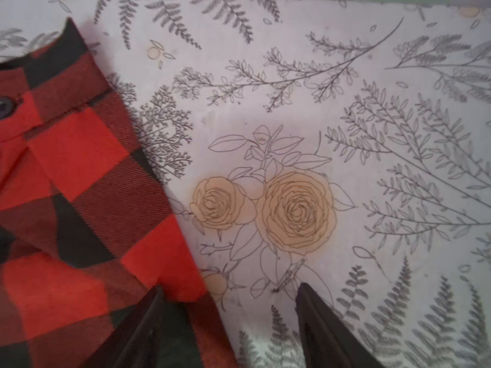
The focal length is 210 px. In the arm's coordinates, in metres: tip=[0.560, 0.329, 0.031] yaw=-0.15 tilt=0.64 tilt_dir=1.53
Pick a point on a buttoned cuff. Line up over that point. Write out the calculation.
Buttoned cuff: pixel (19, 105)
Where the gripper would land: (230, 290)
Error right in the picture ≈ -0.114 m
Error up in the picture ≈ 0.091 m
Picture right, in the arm's axes = (cos(yaw), sin(yaw)) = (cos(-0.15), sin(-0.15)) = (0.989, -0.149)
Picture up, in the arm's axes = (-sin(yaw), cos(yaw)) = (0.149, 0.989)
Move = error right · picture right + error up · picture up = -0.114 · (0.989, -0.149) + 0.091 · (0.149, 0.989) = (-0.099, 0.107) m
Target = tip + move = (0.560, 0.329) + (-0.099, 0.107) = (0.461, 0.436) m
Distance to move = √((-0.099)² + 0.107²) = 0.146 m
Lined up before moving (within 0.02 m)? 0.146 ≥ 0.02, so no
